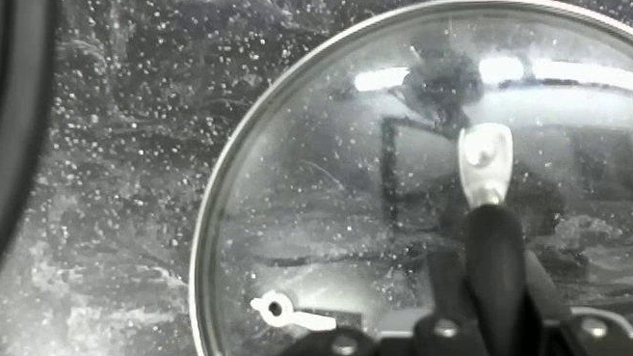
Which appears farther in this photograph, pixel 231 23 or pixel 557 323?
pixel 231 23

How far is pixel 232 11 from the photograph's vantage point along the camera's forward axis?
0.314 metres

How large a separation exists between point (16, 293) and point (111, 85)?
10.9 cm

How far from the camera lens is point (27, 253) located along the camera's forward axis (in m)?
0.336

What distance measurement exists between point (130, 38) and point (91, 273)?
109 mm

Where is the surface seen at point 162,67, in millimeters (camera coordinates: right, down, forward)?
(-68, -49, 320)

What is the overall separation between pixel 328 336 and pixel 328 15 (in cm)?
21.1

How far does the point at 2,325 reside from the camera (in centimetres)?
34.1

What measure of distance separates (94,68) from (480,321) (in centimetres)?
23.9

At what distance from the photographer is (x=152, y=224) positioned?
32.6cm

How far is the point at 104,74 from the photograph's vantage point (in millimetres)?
324

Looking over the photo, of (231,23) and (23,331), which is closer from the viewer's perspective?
(231,23)

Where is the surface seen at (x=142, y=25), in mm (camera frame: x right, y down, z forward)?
(-76, -67, 320)

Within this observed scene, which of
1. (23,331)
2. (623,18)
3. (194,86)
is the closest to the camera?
(623,18)

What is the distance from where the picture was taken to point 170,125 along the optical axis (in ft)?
1.055

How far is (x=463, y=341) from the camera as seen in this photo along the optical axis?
121 millimetres

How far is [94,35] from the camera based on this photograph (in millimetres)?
323

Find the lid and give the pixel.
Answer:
(392,200)
